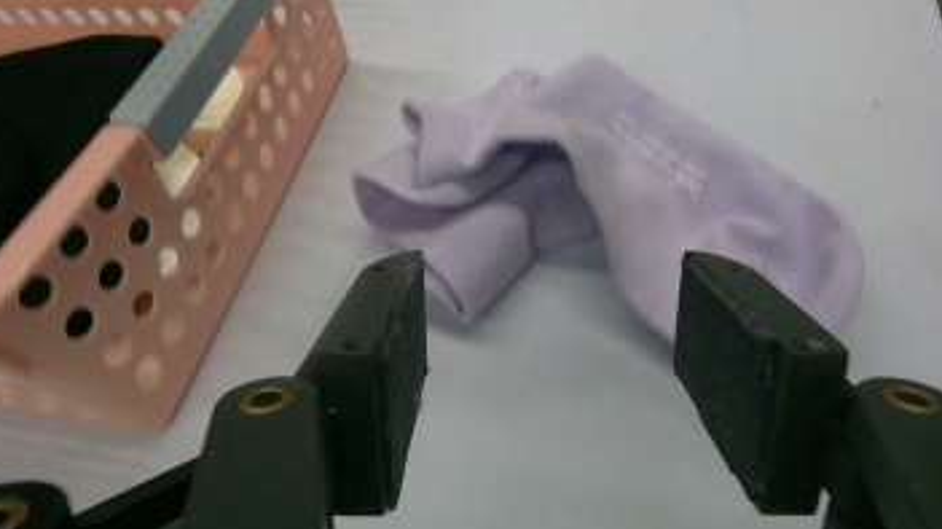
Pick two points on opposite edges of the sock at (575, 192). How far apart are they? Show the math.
Real span ≈ 16.1 cm
Edges: (358, 173), (839, 217)
Span in the image = sqrt((839 - 358)^2 + (217 - 173)^2) = 483 px
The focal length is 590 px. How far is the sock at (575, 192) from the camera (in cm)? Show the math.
Distance from the camera = focal length * real span / span in the image = 590 * 16.1 / 483 = 19.7 cm
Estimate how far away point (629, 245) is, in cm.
19.2
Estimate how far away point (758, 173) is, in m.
0.21
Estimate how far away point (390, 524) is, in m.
0.17
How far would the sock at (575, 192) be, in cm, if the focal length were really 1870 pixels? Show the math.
Distance from the camera = focal length * real span / span in the image = 1870 * 16.1 / 483 = 62.3 cm
